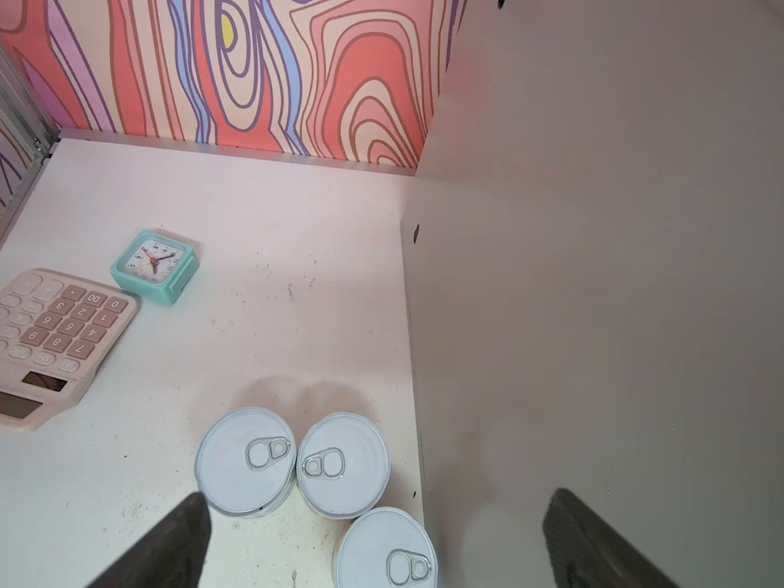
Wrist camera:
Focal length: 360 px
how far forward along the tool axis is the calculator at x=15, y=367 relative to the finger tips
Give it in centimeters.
19.9cm

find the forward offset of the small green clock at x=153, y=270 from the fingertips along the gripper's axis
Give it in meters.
0.294m

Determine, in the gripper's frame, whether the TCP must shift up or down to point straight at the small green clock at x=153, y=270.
down

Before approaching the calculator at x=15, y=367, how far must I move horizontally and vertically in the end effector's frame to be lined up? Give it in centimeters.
left by 31.2cm; down by 9.1cm

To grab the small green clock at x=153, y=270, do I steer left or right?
left

